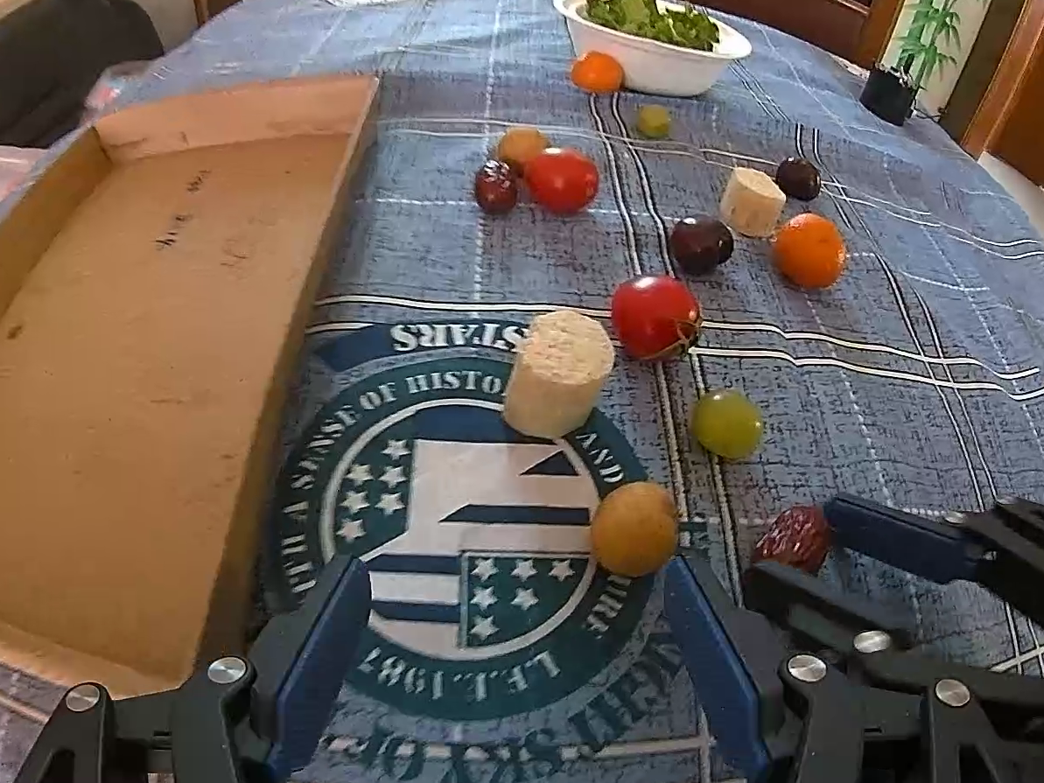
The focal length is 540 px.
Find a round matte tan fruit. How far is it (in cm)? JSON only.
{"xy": [635, 529], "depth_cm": 14.1}
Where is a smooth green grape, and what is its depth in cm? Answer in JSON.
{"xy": [727, 424], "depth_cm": 16.8}
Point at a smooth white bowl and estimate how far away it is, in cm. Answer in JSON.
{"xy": [651, 51], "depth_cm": 28.7}
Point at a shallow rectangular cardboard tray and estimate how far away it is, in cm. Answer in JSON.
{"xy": [106, 389], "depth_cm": 16.7}
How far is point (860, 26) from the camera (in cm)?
54.6
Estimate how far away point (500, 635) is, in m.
0.141
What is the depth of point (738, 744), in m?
0.067
